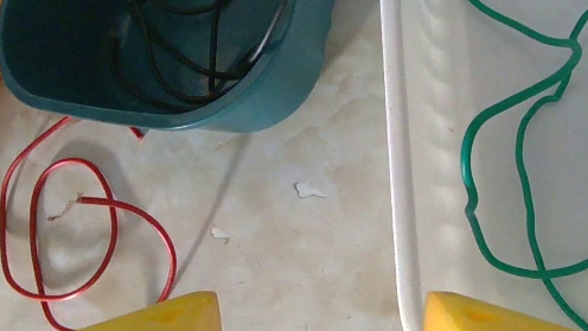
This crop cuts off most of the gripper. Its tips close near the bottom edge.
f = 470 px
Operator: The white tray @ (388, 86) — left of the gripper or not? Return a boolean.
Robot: False
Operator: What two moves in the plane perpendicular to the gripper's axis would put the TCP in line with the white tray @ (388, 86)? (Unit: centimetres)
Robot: 2.2cm right and 2.3cm up.
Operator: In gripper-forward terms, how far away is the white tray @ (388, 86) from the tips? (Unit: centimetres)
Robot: 7.2cm.
